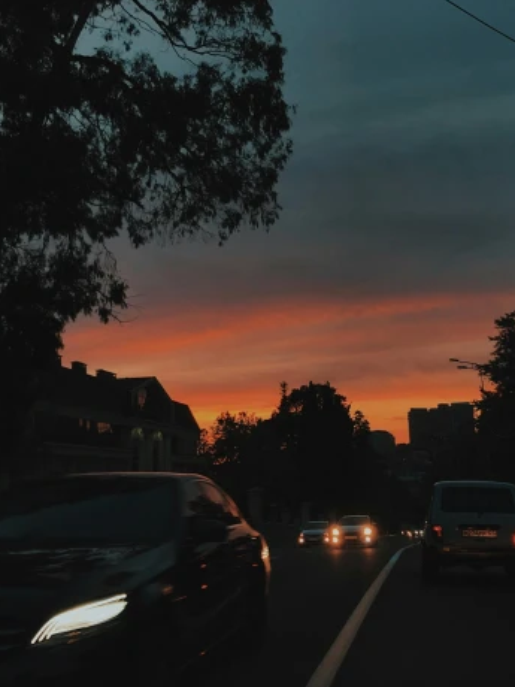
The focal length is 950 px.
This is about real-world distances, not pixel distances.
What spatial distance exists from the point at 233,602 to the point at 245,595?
508 mm

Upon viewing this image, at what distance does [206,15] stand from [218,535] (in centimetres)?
1628

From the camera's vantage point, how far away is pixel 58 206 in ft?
56.1

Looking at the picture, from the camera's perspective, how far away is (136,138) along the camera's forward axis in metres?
18.7

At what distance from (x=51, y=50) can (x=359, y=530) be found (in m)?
25.3

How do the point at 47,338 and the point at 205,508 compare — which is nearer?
the point at 205,508

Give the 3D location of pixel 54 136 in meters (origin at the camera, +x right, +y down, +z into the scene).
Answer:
(-3.53, -3.60, 16.68)

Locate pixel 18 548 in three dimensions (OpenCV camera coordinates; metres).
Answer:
(-1.47, 1.26, 5.96)

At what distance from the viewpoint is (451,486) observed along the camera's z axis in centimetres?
1542

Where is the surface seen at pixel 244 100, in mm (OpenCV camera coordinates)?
(-290, -5266, 20633)

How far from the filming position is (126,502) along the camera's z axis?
678 centimetres

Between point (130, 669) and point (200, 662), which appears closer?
point (130, 669)

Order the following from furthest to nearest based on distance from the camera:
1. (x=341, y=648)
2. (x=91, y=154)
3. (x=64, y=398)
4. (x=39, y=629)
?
(x=64, y=398) > (x=91, y=154) > (x=341, y=648) > (x=39, y=629)

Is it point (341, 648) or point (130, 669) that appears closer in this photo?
point (130, 669)

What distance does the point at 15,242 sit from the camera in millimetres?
18206

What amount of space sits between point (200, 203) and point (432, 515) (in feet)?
29.5

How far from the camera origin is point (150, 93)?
19138 mm

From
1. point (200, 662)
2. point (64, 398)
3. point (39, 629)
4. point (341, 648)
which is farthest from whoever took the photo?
point (64, 398)

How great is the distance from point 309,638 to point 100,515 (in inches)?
138

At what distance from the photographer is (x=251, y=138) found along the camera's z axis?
823 inches

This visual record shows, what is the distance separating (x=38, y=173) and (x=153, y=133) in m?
3.61

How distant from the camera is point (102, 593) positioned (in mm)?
5134

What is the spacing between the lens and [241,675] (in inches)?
290
